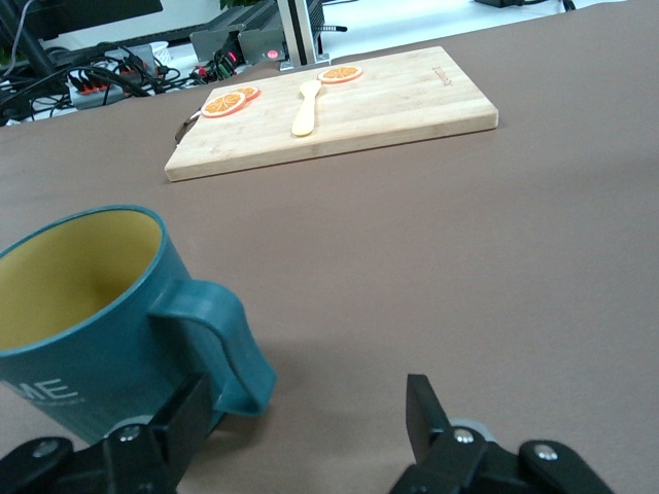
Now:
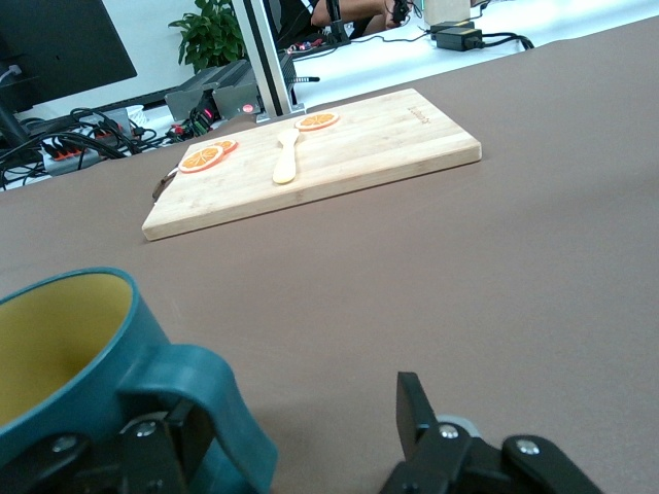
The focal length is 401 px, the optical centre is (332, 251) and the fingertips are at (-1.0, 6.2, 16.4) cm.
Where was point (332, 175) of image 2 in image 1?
[349, 131]
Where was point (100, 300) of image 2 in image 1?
[132, 234]
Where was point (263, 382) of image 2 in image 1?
[269, 317]
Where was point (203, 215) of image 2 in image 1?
[222, 161]
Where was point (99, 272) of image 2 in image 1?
[132, 208]
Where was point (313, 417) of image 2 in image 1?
[314, 354]
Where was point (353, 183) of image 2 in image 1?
[369, 141]
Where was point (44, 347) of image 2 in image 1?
[82, 270]
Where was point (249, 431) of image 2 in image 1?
[254, 356]
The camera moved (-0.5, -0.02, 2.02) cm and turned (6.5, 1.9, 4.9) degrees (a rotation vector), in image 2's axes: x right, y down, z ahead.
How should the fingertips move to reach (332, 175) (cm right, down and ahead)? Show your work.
In image 1: (349, 131)
Lens distortion: small
With the camera's turn undone = (349, 131) rotated by (-6.5, -1.9, -4.9) degrees = (327, 179)
Shift in x = 327 - 332 = -5 px, too small to triangulate
Depth ≈ 37.8 cm
Right of the camera = (x - centre x) × depth / focal length = (332 - 332) × 37.8 / 401 = 0.0 cm
Down from the camera = (y - centre y) × depth / focal length = (175 - 251) × 37.8 / 401 = -7.2 cm
From the fingertips = (right, down, depth) - fingertips = (0.0, -7.2, 37.8) - (-1.0, 6.2, 16.4) = (1.0, -13.4, 21.4) cm
Would the fingertips close on that exact spot? no
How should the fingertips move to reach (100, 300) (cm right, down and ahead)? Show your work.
In image 1: (132, 234)
Lens distortion: small
With the camera's turn undone = (132, 234) rotated by (-6.5, -1.9, -4.9) degrees = (115, 298)
Shift in x = 115 - 100 = 15 px
Pixels from centre = 115 - 332 = -217 px
Depth = (focal length × move right - pixels from centre × move ahead) / shift = (401 × (-0.5) - (-217) × 2.02) / 15 = (-200.5 - (-438.34)) / 15 = 237.84 / 15 = 15.9 cm
Right of the camera = (x - centre x) × depth / focal length = (100 - 332) × 15.9 / 401 = -9.2 cm
Down from the camera = (y - centre y) × depth / focal length = (300 - 251) × 15.9 / 401 = 1.9 cm
From the fingertips = (right, down, depth) - fingertips = (-9.2, 1.9, 15.9) - (-1.0, 6.2, 16.4) = (-8.2, -4.3, -0.5) cm
Would the fingertips close on that exact spot? no
